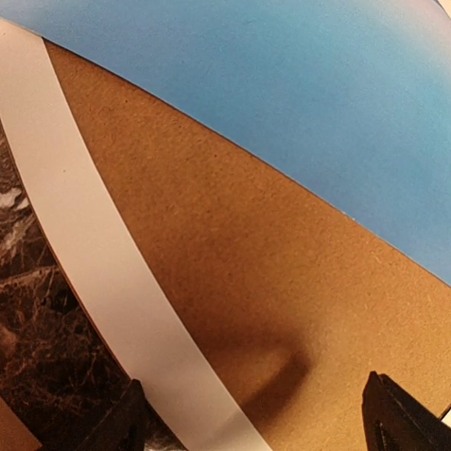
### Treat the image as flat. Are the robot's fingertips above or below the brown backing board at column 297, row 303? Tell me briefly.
In the image, the robot's fingertips are below the brown backing board at column 297, row 303.

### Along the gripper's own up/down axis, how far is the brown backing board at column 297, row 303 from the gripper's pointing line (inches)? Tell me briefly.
0.5 inches up in the tool frame.

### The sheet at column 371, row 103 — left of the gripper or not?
No

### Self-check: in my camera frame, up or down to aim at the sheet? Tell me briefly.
Up, toward the sheet.

